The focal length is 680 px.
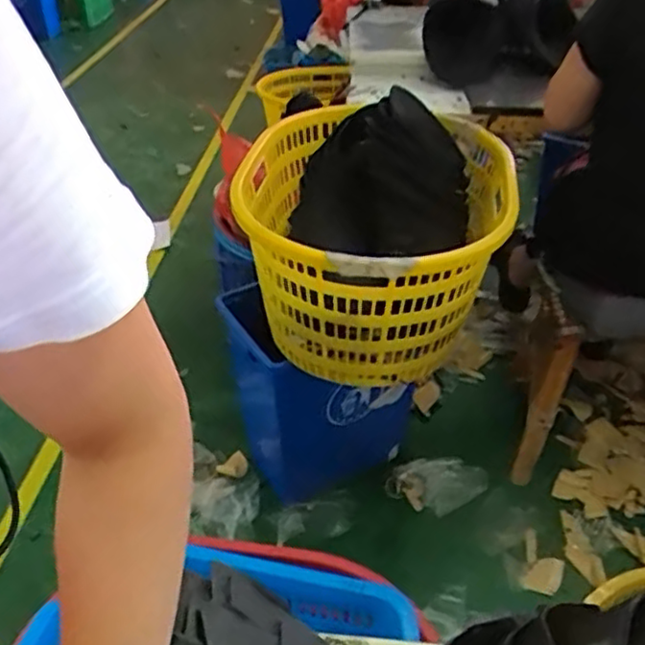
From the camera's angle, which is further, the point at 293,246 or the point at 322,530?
the point at 322,530

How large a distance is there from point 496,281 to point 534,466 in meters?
0.67

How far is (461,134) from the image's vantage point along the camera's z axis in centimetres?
137.6

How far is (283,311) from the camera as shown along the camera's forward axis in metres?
1.12

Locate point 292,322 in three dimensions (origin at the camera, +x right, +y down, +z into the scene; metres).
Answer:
(-0.050, -0.001, 1.116)

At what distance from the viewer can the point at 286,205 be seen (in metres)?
1.41

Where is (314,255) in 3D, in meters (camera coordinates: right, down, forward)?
(-0.012, -0.095, 0.961)

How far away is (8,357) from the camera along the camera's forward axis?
0.29 metres

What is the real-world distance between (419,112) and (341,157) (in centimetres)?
18.9

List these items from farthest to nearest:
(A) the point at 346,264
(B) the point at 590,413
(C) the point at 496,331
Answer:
1. (C) the point at 496,331
2. (B) the point at 590,413
3. (A) the point at 346,264

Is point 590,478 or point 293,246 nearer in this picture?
point 293,246

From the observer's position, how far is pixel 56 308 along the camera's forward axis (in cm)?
23.9

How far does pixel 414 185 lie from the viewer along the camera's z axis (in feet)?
3.98

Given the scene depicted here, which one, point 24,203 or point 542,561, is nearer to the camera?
point 24,203

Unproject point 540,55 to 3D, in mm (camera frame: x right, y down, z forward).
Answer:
(531, -650, 1644)

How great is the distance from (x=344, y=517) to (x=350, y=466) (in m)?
0.12

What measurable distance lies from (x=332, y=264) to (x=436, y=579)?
2.427ft

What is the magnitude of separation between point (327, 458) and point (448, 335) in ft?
1.54

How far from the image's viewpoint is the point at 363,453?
1.55 meters

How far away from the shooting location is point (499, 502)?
5.055 ft

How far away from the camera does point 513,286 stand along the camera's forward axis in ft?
6.47

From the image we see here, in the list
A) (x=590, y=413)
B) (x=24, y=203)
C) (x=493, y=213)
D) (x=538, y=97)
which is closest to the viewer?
(x=24, y=203)

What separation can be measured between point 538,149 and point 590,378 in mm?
1169
